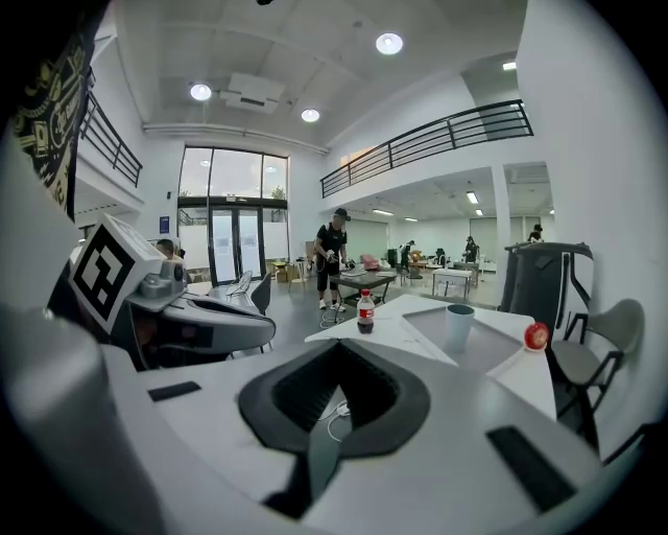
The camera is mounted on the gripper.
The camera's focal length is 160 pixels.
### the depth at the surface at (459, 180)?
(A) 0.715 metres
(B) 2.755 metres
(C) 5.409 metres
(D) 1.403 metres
B

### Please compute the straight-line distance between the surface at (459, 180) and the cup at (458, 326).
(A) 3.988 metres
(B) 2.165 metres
A

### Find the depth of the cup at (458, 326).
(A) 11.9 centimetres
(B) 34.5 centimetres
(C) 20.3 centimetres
B

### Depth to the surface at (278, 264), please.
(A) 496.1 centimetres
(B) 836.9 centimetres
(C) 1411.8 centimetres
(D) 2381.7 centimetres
A

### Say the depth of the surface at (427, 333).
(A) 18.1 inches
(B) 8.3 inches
A

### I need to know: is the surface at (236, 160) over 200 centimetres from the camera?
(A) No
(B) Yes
B

